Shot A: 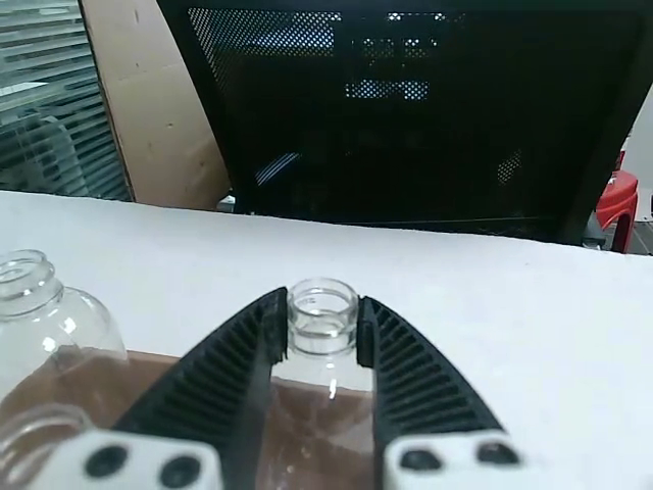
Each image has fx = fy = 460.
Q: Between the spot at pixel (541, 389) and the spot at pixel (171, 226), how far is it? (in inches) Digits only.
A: 11.9
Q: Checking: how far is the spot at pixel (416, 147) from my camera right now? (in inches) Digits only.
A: 17.7
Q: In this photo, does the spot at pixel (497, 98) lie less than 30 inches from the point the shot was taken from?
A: Yes.
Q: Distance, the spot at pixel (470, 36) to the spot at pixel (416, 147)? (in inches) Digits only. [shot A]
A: 4.4
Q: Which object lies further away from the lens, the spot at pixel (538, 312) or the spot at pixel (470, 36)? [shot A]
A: spot at pixel (470, 36)
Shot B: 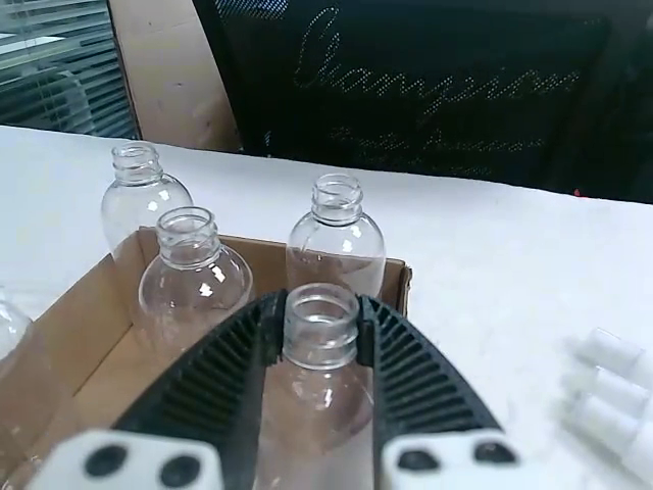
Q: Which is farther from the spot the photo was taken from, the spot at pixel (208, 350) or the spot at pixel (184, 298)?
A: spot at pixel (184, 298)
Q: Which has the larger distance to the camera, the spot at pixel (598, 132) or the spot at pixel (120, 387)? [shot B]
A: spot at pixel (598, 132)
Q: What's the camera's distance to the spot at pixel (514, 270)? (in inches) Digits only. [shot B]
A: 12.5
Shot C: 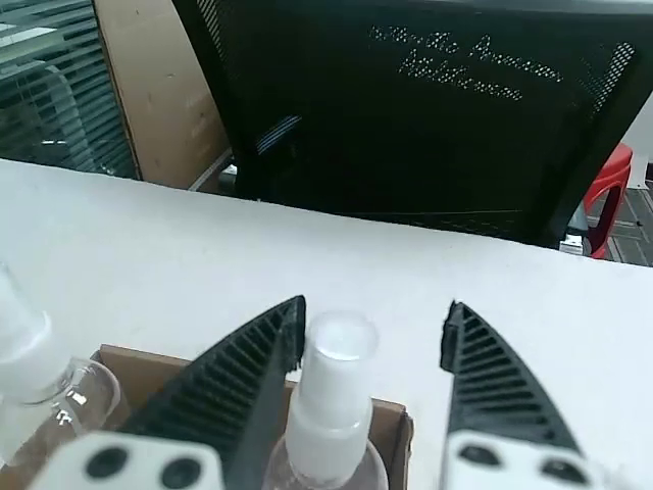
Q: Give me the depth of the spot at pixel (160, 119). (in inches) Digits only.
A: 43.5
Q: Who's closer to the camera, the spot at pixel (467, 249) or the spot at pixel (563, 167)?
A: spot at pixel (467, 249)
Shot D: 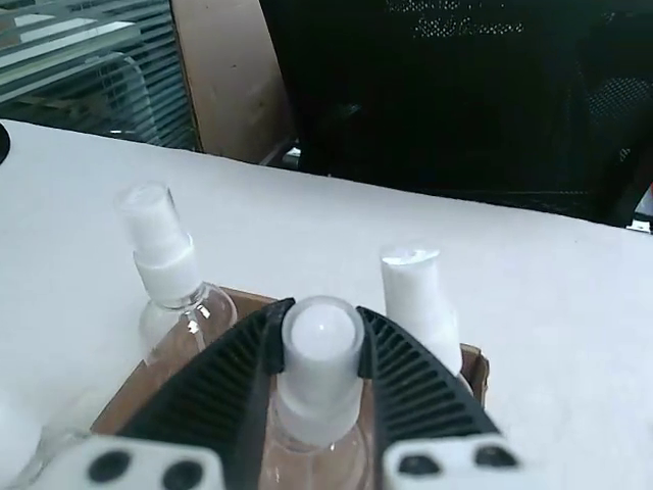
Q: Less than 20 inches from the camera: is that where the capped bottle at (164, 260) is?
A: Yes.
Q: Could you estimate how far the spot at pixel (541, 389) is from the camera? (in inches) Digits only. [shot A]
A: 9.3
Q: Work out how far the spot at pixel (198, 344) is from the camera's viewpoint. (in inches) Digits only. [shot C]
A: 12.3
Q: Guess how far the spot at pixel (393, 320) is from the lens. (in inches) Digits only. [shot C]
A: 13.2
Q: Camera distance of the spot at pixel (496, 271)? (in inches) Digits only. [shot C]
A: 15.2
